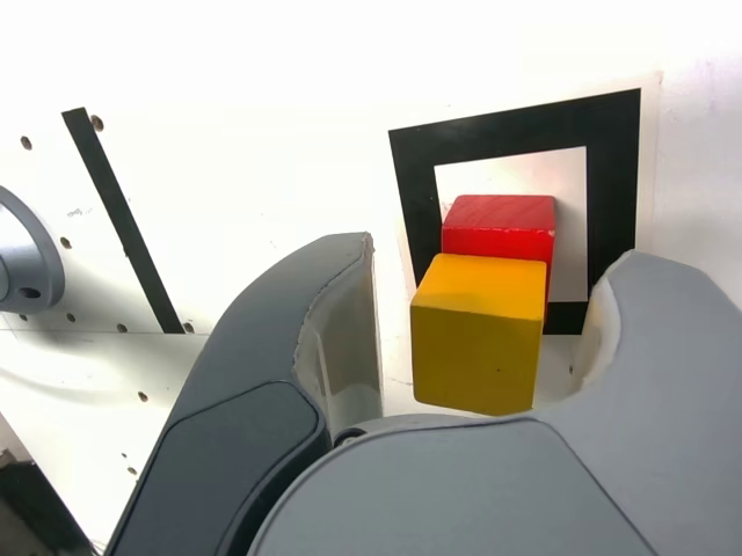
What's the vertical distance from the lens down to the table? Approx. 7.8 inches.
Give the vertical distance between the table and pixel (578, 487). Approx. 6.2 inches.
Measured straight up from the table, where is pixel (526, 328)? Approx. 3.1 inches.
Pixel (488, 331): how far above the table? Approx. 3.1 inches.
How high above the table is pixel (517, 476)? Approx. 6.2 inches.
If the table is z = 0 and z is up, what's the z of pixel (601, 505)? Approx. 6.2 inches.
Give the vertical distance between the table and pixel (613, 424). Approx. 5.7 inches.
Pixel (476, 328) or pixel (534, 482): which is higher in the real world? Pixel (534, 482).
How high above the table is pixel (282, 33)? Approx. 0.0 inches.
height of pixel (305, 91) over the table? Approx. 0.0 inches.
